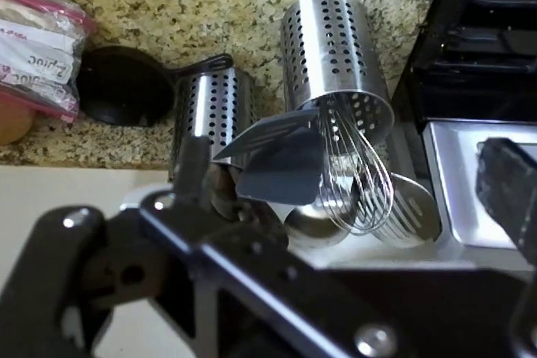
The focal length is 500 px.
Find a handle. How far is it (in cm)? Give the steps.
Position in the image: (215, 63)
Endpoints: (172, 76), (233, 58)
Apparent span = sqrt((233 - 172)**2 + (76 - 58)**2) = 64 px
True span ~ 9.4 cm
Depth = focal length * true span / apparent span = 500 * 9.4 / 64 = 73.4 cm
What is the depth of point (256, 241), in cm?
9.4
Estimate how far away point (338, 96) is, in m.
0.547
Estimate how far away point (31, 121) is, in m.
0.722
